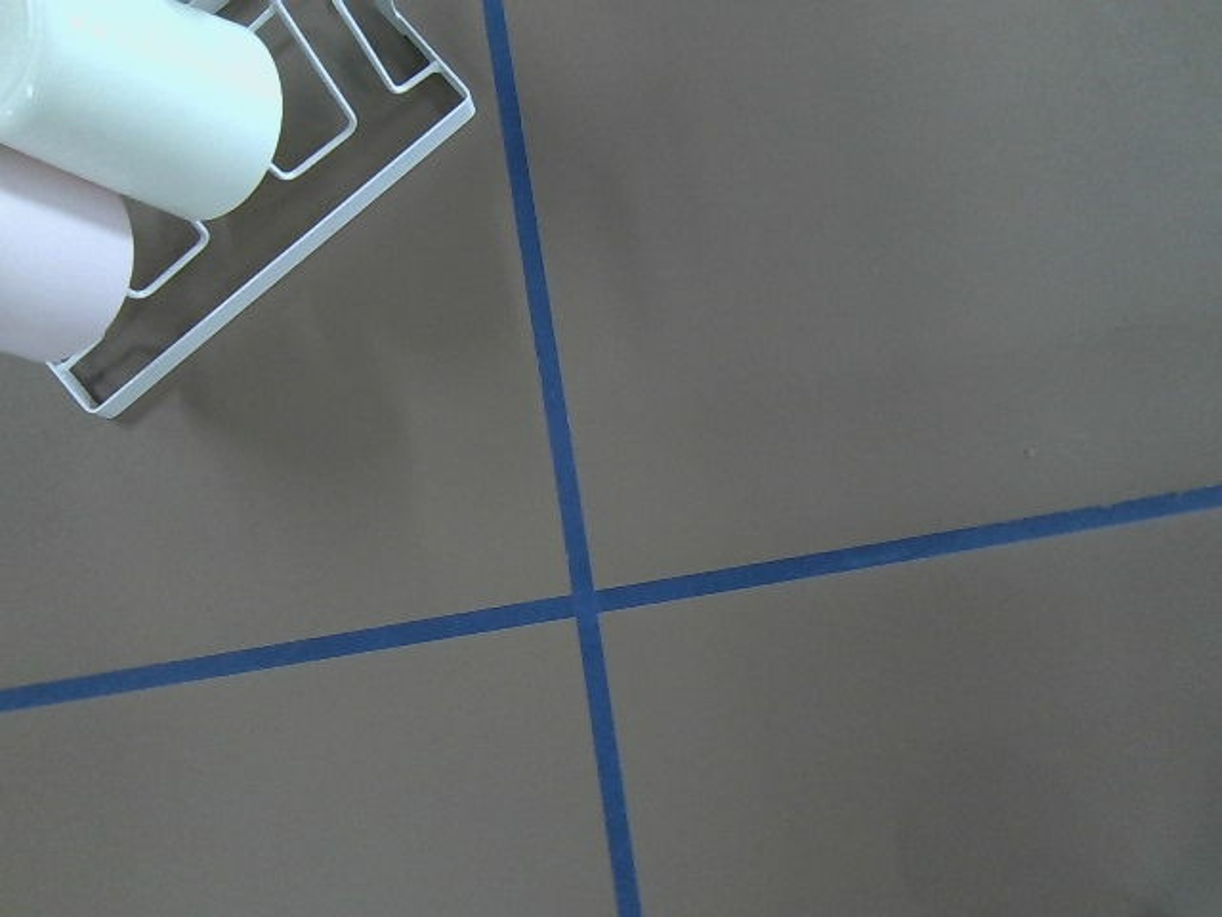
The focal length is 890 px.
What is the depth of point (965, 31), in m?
0.446
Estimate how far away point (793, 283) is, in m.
0.422
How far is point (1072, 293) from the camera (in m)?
0.422
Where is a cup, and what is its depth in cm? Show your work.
Location: (65, 228)
Edges: (66, 172), (66, 356)
Apparent size = 356 - 172 = 184 px
Actual size ≈ 5.8 cm
Depth = focal length · actual size / apparent size = 890 · 5.8 / 184 = 28.1 cm
